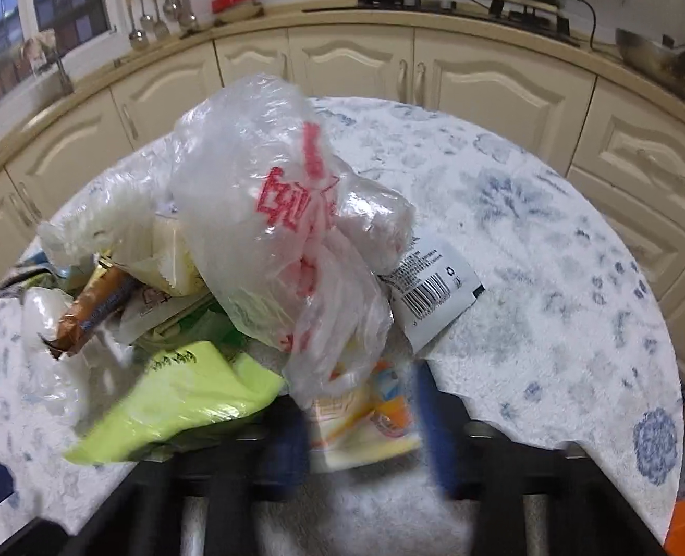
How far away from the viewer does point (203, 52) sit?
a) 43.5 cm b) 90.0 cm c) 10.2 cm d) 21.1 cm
b)

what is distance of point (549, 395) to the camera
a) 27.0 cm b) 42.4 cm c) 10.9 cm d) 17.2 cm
c)

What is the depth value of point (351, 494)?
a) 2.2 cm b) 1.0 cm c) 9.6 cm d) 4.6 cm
c)

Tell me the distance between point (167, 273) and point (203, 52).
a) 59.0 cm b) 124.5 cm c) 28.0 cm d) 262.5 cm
b)

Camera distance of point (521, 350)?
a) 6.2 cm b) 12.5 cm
b)

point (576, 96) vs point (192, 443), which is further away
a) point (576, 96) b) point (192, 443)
a)

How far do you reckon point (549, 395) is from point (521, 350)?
2.5 cm

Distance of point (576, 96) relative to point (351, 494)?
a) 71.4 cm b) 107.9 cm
a)

